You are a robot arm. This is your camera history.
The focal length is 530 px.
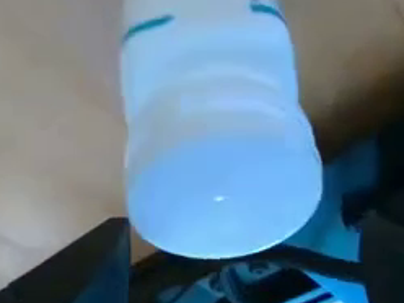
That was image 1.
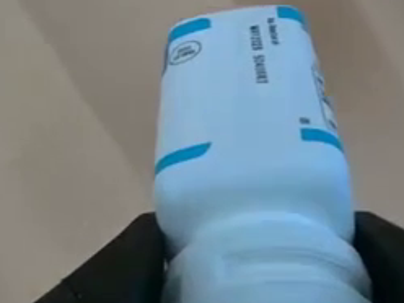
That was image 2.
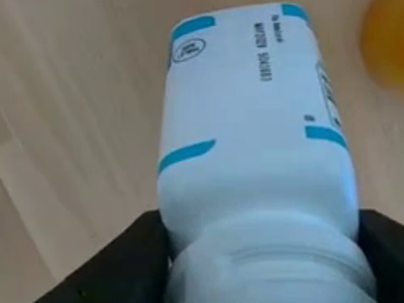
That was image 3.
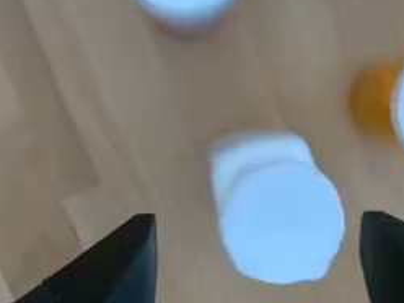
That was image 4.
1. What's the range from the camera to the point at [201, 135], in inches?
about 9.6 inches
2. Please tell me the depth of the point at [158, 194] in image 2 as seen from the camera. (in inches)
about 3.9 inches
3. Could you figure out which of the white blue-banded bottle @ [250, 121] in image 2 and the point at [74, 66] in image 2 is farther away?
the point at [74, 66] in image 2
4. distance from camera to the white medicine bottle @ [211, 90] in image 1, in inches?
about 3.9 inches
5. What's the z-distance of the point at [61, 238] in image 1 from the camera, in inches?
about 9.5 inches
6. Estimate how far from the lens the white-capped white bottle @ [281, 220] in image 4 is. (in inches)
about 6.4 inches
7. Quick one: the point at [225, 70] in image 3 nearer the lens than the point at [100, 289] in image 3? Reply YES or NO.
NO
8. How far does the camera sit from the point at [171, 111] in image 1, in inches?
about 3.9 inches
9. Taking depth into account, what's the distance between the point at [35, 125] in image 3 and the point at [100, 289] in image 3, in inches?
about 4.6 inches
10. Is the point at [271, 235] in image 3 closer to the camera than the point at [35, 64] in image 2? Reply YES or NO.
YES
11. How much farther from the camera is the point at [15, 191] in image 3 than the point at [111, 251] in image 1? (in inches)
5.8 inches
